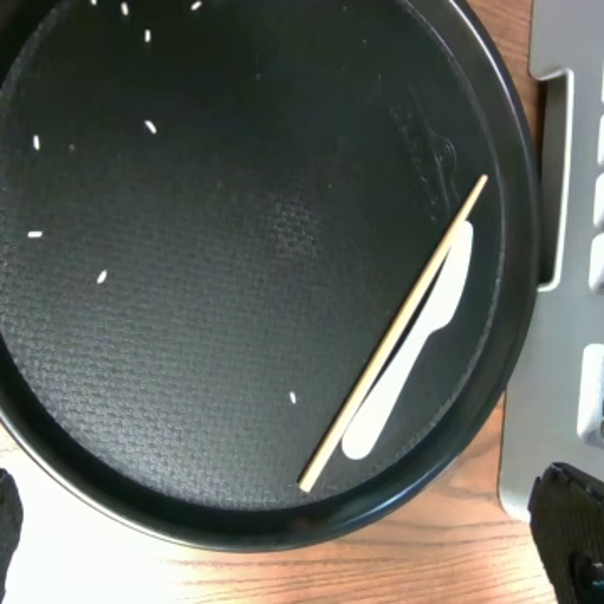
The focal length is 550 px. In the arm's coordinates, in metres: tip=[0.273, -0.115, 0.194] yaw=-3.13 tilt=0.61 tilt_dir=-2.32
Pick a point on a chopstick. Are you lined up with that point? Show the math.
Chopstick: at (338, 428)
Where the gripper would land if lowered straight down: (102, 358)
Offset right in the picture ≈ 0.136 m
Offset up in the picture ≈ -0.049 m
Picture right, in the arm's axes = (cos(yaw), sin(yaw)) = (cos(-3.13), sin(-3.13)) = (-1.000, -0.012)
Picture up, in the arm's axes = (-sin(yaw), cos(yaw)) = (0.012, -1.000)
Move = offset right × picture right + offset up × picture up = 0.136 × (-1.000, -0.012) + (-0.049) × (0.012, -1.000) = (-0.137, 0.047) m
Goal = tip + move = (0.273, -0.115) + (-0.137, 0.047) = (0.136, -0.068) m
Distance to move = √((-0.137)² + 0.047²) = 0.145 m
Lined up (within 0.02 m)? 0.145 ≥ 0.02, so no
